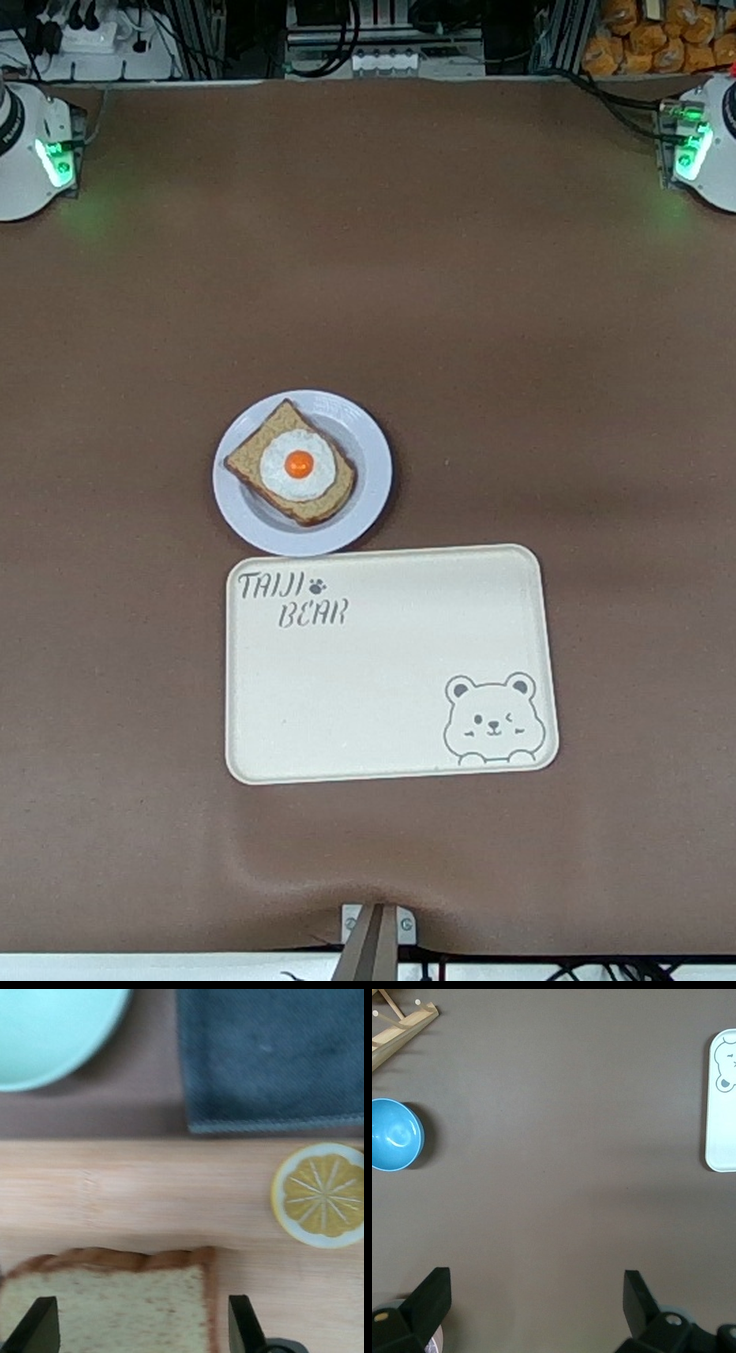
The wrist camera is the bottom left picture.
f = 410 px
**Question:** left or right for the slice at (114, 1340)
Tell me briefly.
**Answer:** To bring the tool in line with the slice at (114, 1340), nudge it left.

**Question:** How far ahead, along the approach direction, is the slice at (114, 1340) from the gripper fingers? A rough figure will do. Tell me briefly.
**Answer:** The approach-axis offset between the TCP and the slice at (114, 1340) is 8 centimeters.

